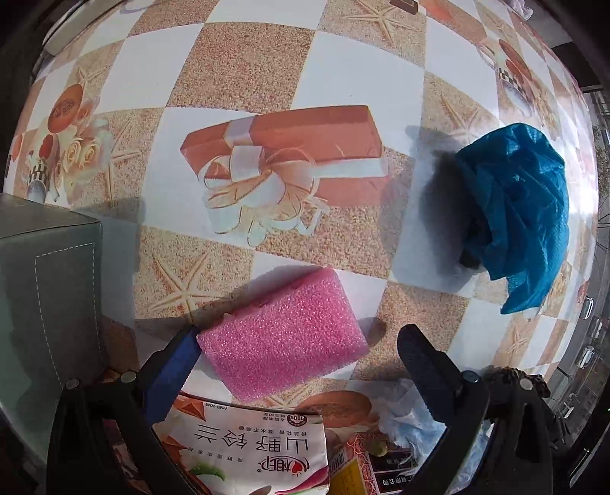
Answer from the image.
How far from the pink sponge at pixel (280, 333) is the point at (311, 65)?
around 12.7 cm
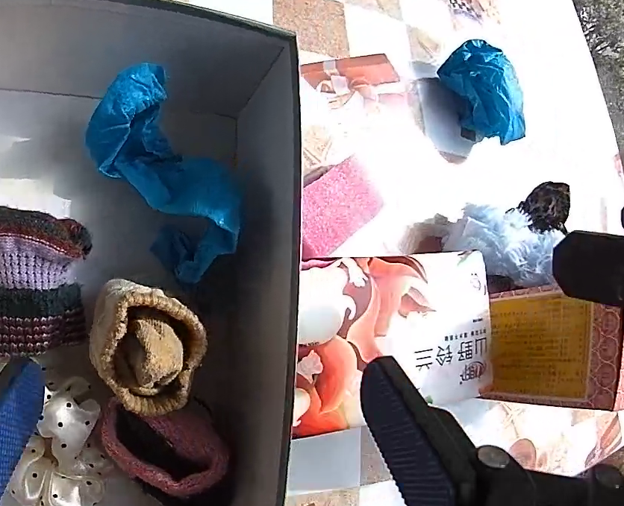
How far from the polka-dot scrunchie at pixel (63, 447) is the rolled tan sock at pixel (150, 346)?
around 7.5 cm
